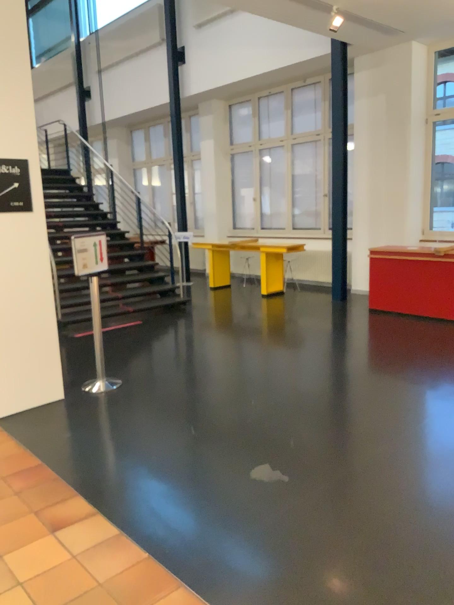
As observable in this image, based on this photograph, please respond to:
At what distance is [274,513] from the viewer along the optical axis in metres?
2.57

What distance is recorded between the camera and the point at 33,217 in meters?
3.95

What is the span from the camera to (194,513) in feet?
8.52

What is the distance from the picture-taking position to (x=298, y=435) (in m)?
3.43

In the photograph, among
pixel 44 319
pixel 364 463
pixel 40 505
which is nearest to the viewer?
pixel 40 505

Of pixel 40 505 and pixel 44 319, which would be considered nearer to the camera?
pixel 40 505

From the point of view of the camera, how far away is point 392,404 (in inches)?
152

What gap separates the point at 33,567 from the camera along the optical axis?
2.25m

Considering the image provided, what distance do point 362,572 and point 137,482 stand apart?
133cm

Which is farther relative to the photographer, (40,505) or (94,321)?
(94,321)

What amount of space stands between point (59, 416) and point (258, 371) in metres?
1.77

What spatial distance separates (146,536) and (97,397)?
193 centimetres

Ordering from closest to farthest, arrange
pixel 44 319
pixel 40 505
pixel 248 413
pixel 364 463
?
pixel 40 505 → pixel 364 463 → pixel 248 413 → pixel 44 319

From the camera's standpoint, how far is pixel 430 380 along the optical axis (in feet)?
14.2

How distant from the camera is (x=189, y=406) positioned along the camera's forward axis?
3.98 m

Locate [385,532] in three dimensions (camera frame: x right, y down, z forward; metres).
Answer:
(0.75, 1.11, 2.39)

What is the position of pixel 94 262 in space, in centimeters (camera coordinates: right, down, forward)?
(-115, -29, 445)

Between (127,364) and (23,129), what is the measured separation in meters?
2.30

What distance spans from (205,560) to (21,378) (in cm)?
243

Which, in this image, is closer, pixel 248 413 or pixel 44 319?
pixel 248 413

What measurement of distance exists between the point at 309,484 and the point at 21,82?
3.50 m

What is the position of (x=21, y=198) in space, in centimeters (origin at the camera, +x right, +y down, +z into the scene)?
(-158, -75, 391)

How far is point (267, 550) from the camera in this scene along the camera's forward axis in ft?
7.52
